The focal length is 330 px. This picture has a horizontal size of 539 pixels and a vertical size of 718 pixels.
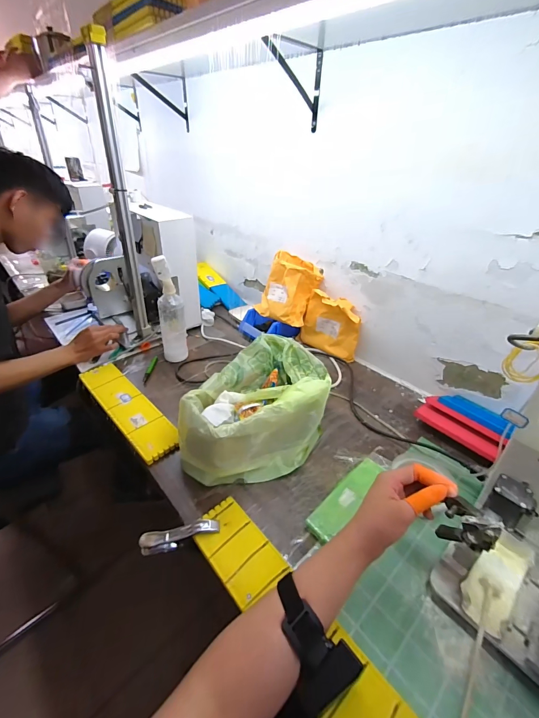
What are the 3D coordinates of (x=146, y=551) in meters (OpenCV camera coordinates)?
(-0.185, 0.285, 0.526)

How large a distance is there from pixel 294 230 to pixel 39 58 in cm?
123.6

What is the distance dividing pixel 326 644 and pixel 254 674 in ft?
0.272

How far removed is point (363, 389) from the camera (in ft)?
2.711

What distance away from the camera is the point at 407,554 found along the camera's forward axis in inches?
20.21

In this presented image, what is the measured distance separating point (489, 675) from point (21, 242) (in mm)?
1254

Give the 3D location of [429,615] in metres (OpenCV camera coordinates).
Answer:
(0.206, 0.325, 0.454)

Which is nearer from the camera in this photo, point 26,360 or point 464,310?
point 464,310

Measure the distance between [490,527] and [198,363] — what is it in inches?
27.62

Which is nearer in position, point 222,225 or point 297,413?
point 297,413

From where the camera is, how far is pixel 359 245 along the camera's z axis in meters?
0.793

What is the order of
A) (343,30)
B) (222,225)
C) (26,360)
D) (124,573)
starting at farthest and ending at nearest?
(222,225)
(124,573)
(26,360)
(343,30)

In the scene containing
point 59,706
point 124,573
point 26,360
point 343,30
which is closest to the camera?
point 343,30

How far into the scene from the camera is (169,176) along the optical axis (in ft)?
4.392

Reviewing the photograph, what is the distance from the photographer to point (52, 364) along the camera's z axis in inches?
31.97

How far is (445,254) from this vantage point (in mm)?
657

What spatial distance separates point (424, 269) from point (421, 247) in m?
0.047

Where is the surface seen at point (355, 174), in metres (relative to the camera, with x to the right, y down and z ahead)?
(0.203, -0.438, 0.729)

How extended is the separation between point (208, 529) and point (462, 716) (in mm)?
346

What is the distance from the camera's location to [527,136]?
0.492m

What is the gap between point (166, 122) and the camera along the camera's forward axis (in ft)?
3.897

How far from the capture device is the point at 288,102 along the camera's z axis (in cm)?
78.8
